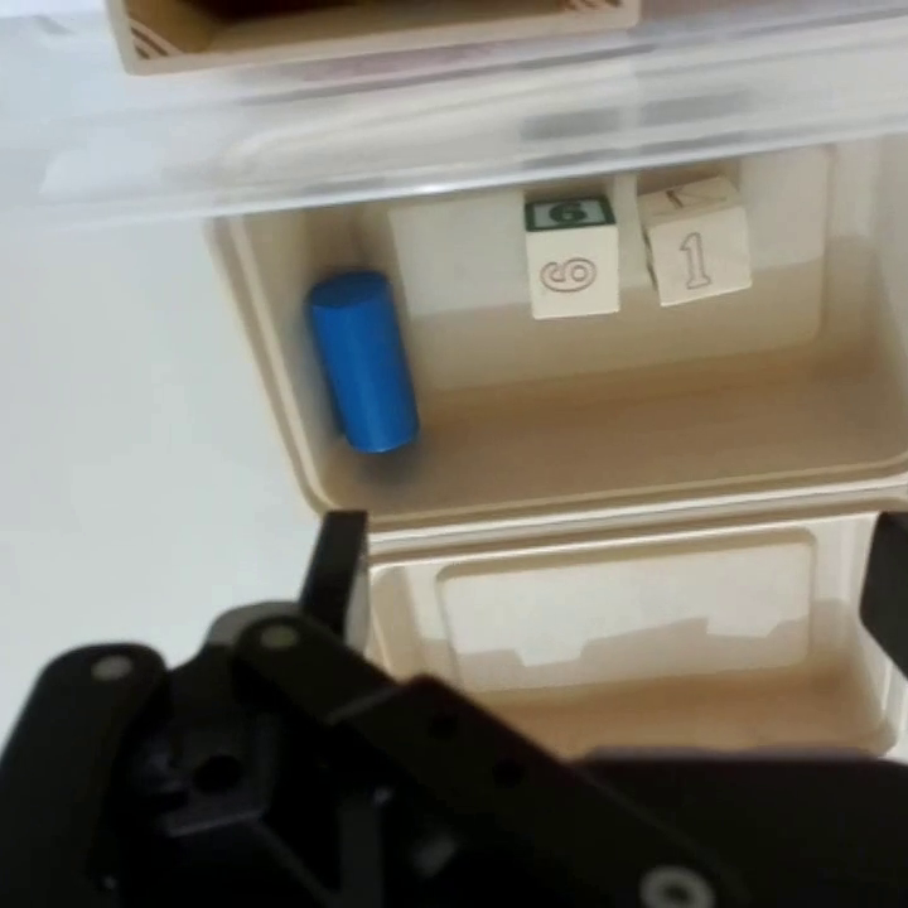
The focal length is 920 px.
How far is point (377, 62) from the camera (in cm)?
27.5
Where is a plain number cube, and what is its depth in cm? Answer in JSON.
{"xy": [698, 262], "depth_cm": 33.5}
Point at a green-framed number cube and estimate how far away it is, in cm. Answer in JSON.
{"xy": [571, 275], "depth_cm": 33.3}
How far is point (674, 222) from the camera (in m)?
0.328
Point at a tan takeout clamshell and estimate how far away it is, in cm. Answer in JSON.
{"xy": [698, 435], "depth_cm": 36.3}
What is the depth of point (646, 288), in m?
0.349
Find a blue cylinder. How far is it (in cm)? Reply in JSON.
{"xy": [366, 362], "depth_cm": 33.9}
